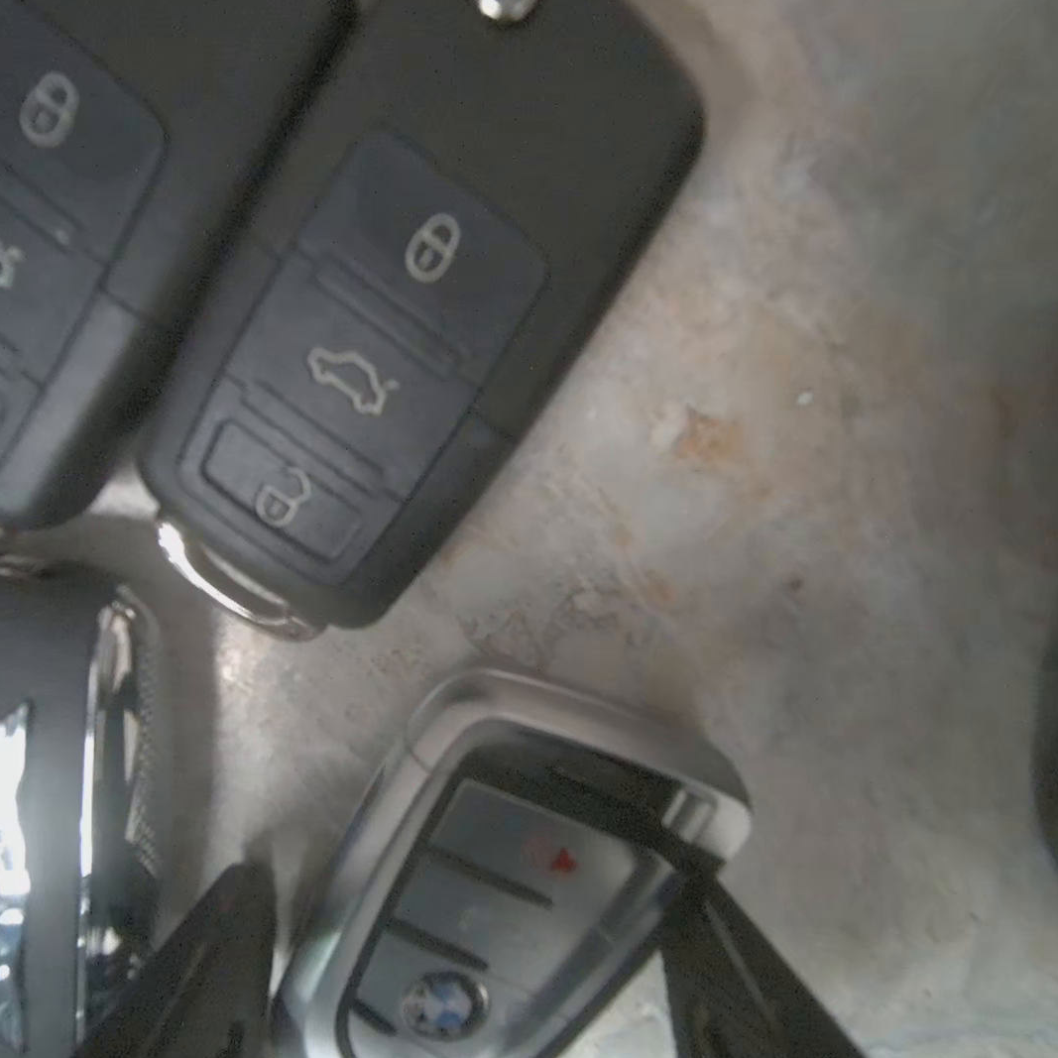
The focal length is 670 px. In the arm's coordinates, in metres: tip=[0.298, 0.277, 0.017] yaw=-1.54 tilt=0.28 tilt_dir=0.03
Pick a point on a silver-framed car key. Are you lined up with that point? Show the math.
Silver-framed car key: at (495, 848)
Going straight down, the gripper lands at: (469, 879)
Gap right in the picture ≈ 0.003 m
Gap up in the picture ≈ 0.012 m
Picture right, in the arm's axes = (cos(yaw), sin(yaw)) = (cos(-1.54), sin(-1.54)) = (0.031, -1.000)
Picture up, in the arm's axes = (-sin(yaw), cos(yaw)) = (1.000, 0.031)
Move = gap right · picture right + gap up · picture up = 0.003 · (0.031, -1.000) + 0.012 · (1.000, 0.031) = (0.012, -0.003) m
New position = tip + move = (0.298, 0.277) + (0.012, -0.003) = (0.310, 0.274) m
Distance to move = √(0.012² + (-0.003)²) = 0.012 m
Lined up (within 0.02 m)? 0.012 < 0.02, so yes
